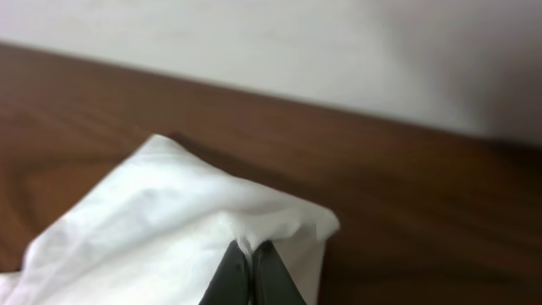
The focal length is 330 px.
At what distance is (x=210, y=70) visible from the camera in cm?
21.6

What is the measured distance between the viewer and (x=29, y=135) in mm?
239

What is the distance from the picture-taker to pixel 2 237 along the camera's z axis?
203 mm

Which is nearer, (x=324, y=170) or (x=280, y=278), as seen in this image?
(x=280, y=278)

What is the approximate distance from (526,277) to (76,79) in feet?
1.02

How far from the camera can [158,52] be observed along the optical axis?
0.22 meters

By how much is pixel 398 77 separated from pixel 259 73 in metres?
0.08

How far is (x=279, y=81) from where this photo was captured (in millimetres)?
200

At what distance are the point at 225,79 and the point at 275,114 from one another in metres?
0.04

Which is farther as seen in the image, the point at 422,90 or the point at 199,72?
the point at 199,72

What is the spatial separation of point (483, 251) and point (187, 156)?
15.9cm

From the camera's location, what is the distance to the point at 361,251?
164 millimetres

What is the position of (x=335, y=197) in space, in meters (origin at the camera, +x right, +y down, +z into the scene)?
(0.034, 0.024, 0.179)

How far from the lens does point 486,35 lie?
0.13 metres

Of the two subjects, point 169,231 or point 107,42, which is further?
point 107,42

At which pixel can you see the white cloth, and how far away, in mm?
(159, 238), 180 mm

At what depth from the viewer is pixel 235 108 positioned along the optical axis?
21.6 cm

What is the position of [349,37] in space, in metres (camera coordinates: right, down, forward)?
(0.035, -0.052, 0.150)
